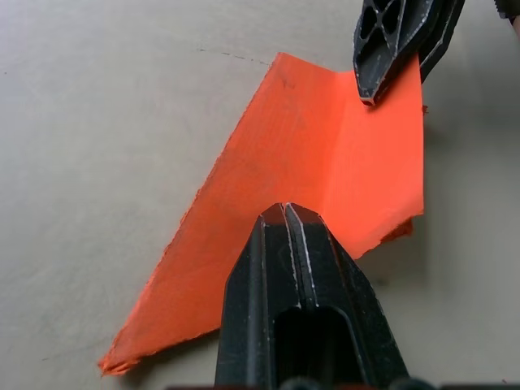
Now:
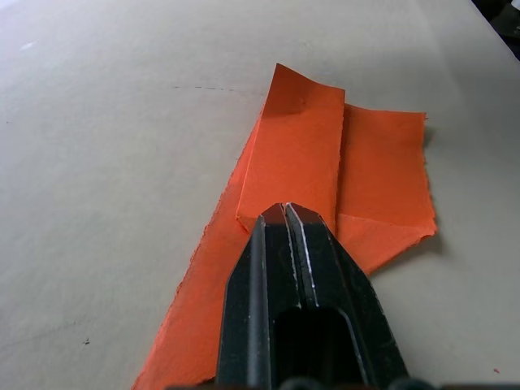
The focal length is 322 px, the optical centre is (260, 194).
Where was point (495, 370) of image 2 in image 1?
[502, 380]
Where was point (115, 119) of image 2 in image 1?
[135, 81]
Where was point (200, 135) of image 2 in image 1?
[232, 113]
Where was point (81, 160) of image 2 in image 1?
[101, 130]
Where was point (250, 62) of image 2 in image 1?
[279, 29]
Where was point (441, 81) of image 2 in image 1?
[464, 80]
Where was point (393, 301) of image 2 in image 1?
[422, 311]
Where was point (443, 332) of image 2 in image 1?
[461, 342]
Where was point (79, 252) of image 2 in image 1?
[114, 243]
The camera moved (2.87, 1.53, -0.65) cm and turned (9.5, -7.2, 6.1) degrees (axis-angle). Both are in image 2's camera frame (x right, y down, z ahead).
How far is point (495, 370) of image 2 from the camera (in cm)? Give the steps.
Same point in image 1: (502, 380)
Lens distortion: small
With the camera's turn undone = (502, 380) rotated by (-9.5, 7.2, -6.1) degrees = (638, 453)
Shift in x = 638 − 495 = 143 px
Pixels from centre = 638 − 260 = 378 px
Depth = (focal length × move right − pixels from centre × move ahead) ÷ shift = (322 × 2.87 − 378 × (-0.65)) ÷ 143 = (924.14 − (-245.7)) ÷ 143 = 1169.84 ÷ 143 = 8.2 cm
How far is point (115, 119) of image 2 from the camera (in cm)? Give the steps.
Same point in image 1: (135, 81)
Lens distortion: small
With the camera's turn undone = (135, 81) rotated by (-9.5, 7.2, -6.1) degrees = (176, 152)
Shift in x = 176 − 115 = 61 px
Pixels from centre = 176 − 260 = -84 px
Depth = (focal length × move right − pixels from centre × move ahead) ÷ shift = (322 × 2.87 − (-84) × (-0.65)) ÷ 61 = (924.14 − 54.6) ÷ 61 = 869.54 ÷ 61 = 14.3 cm
